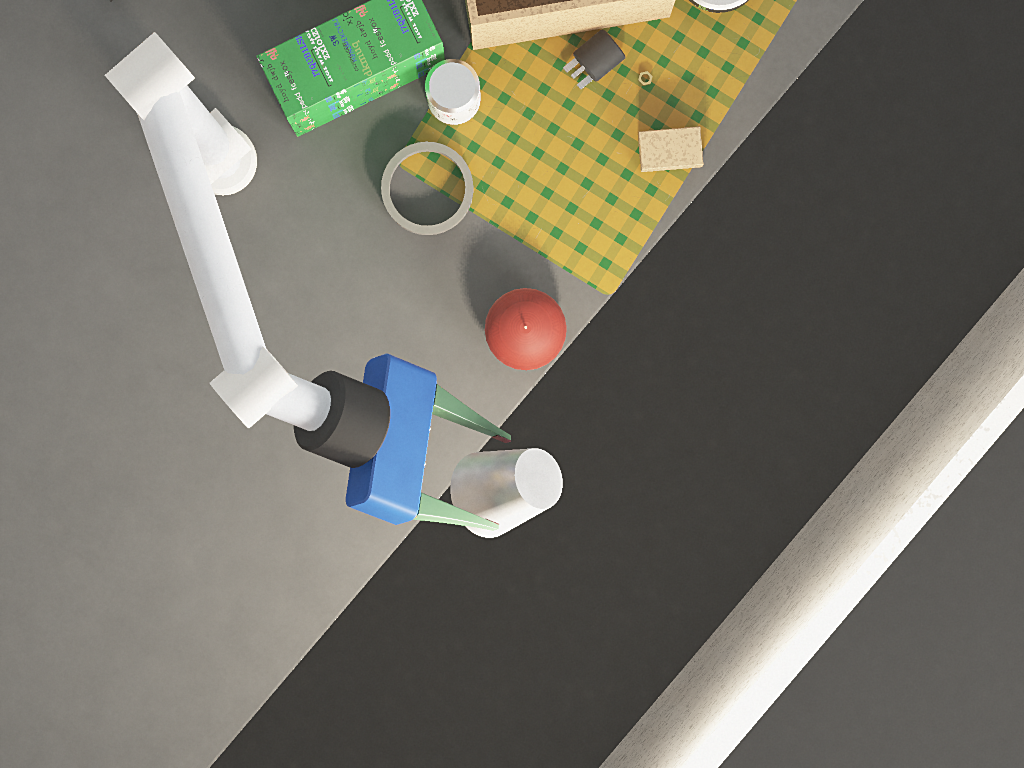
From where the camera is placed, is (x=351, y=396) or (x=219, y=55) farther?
(x=219, y=55)

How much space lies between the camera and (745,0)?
4185mm

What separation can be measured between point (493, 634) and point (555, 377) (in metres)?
0.320

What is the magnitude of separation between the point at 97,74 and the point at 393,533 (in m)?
0.548

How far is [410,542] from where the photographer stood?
508.0 cm

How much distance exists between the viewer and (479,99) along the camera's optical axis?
163.69 inches

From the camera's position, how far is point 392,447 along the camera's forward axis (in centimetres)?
374.8

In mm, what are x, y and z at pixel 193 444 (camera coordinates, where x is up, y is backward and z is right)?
(-61, -4205, -319)

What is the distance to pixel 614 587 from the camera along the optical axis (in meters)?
5.079

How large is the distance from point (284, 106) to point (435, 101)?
0.530 feet

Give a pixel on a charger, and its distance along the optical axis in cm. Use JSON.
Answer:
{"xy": [596, 58], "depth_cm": 418.0}

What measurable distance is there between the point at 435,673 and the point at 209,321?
1.479 metres

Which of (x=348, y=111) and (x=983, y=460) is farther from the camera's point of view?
(x=983, y=460)

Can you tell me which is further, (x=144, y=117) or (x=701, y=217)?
(x=701, y=217)

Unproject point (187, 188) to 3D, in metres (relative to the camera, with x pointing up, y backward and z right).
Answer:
(0.169, -3.622, -0.280)

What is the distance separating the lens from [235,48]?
4215mm

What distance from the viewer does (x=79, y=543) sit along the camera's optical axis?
4202 mm

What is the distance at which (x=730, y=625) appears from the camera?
16.125 ft
